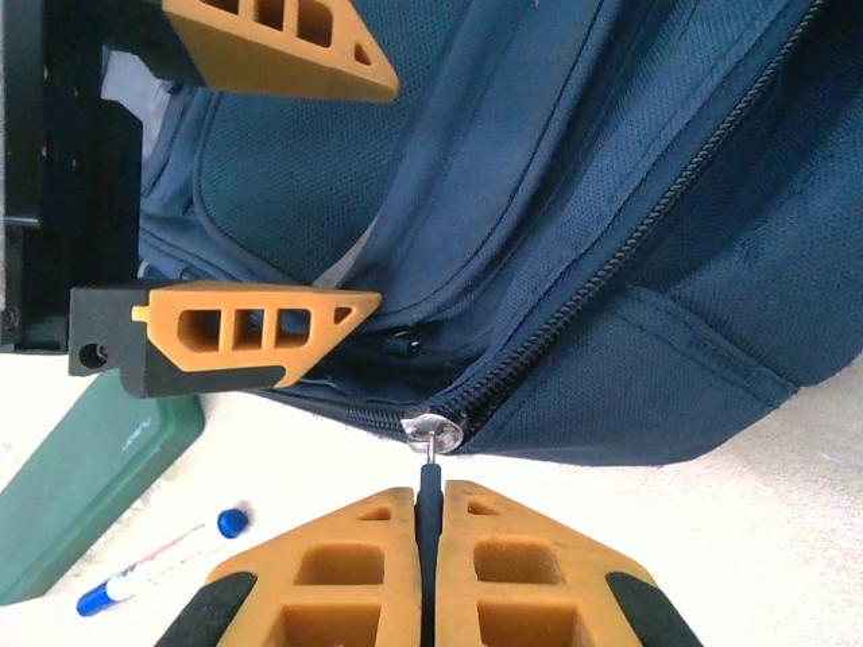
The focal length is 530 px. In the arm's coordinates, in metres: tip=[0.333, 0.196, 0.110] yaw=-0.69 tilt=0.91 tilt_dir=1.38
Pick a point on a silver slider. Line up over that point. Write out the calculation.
Silver slider: pixel (434, 432)
Where the gripper would land: (589, 498)
Offset right in the picture: about -0.004 m
Offset up in the picture: about 0.014 m
Picture right, in the arm's axes = (cos(yaw), sin(yaw)) = (cos(-0.69), sin(-0.69)) = (0.771, -0.637)
Picture up, in the arm's axes = (-sin(yaw), cos(yaw)) = (0.637, 0.771)
Move = offset right * picture right + offset up * picture up = -0.004 * (0.771, -0.637) + 0.014 * (0.637, 0.771) = (0.006, 0.013) m
Goal = tip + move = (0.333, 0.196) + (0.006, 0.013) = (0.339, 0.209) m
Distance to move = sqrt(0.006^2 + 0.013^2) = 0.014 m
Lined up before moving (within 0.02 m)? 0.014 < 0.02, so yes
